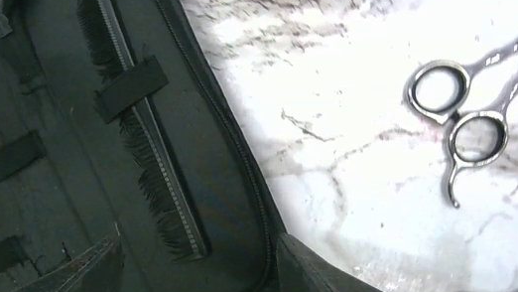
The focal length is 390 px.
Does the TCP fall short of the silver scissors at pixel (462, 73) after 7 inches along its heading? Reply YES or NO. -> NO
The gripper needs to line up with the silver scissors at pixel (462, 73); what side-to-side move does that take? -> 4.9 inches right
